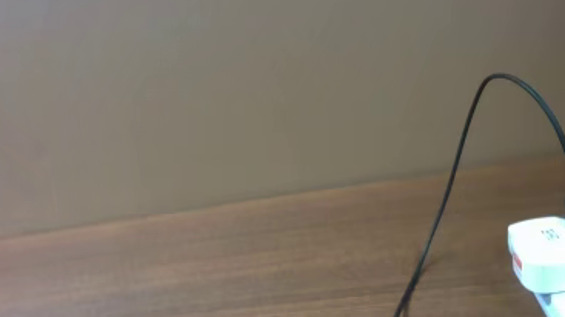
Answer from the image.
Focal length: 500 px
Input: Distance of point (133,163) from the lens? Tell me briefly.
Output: Its depth is about 67.5 cm.
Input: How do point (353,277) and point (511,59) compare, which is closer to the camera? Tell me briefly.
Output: point (353,277)
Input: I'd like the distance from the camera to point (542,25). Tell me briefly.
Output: The camera is 52.7 cm from point (542,25).
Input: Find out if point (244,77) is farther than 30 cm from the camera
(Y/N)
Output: Y.
